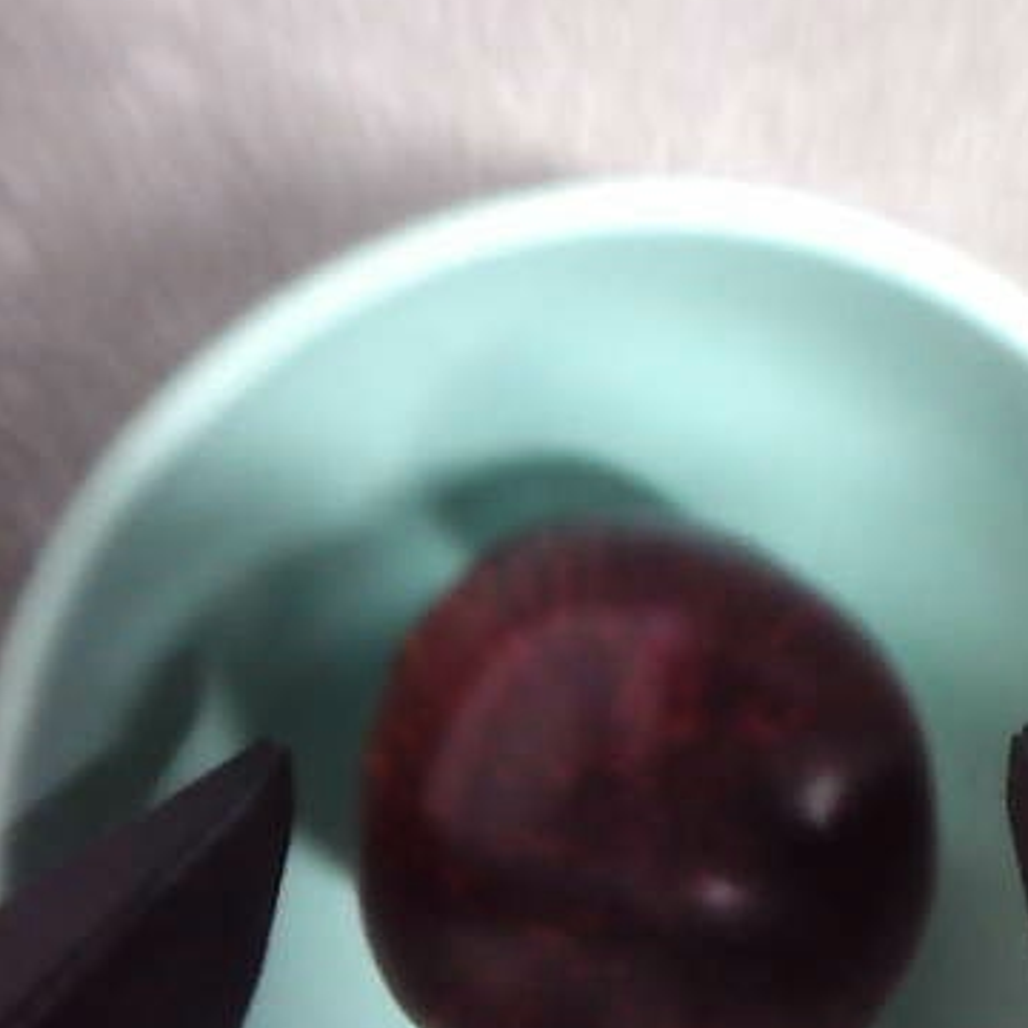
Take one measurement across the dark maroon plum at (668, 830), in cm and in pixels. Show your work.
Real span ~ 5.6 cm
Endpoints: (369, 737), (925, 911)
Span in pixels = sqrt((925 - 369)**2 + (911 - 737)**2) = 583 px
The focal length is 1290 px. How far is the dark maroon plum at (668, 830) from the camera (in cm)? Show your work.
Distance = focal length * real span / span in pixels = 1290 * 5.6 / 583 = 12.4 cm
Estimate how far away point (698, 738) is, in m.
0.115
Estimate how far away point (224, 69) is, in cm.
17.5
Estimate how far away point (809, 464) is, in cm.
16.6
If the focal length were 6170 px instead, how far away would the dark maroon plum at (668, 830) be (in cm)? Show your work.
Distance = focal length * real span / span in pixels = 6170 * 5.6 / 583 = 59.3 cm
